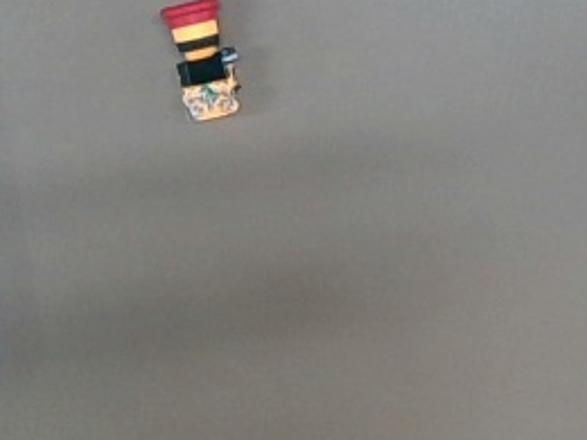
**Find the distance between the point at <294, 339> and the camera. Report lengths in mm.**
It's about 633mm away.

**Find the distance between the point at <265, 276> and the camera. Report lengths in mm.**
It's about 624mm away.

**Find the distance between the point at <486, 75> and the camera. Report lengths in mm.**
It's about 570mm away.

**Find the distance between the point at <208, 238> and the camera. Report lengths in mm.**
It's about 623mm away.

**Find the distance between the point at <249, 429> and the camera. Report lengths in mm.**
It's about 654mm away.

